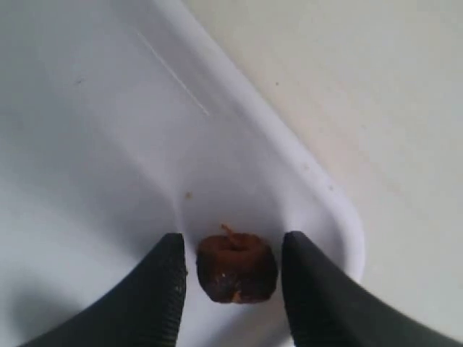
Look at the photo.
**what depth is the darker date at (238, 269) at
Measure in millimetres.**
109 mm.

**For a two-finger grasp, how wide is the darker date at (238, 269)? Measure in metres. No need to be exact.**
0.03 m.

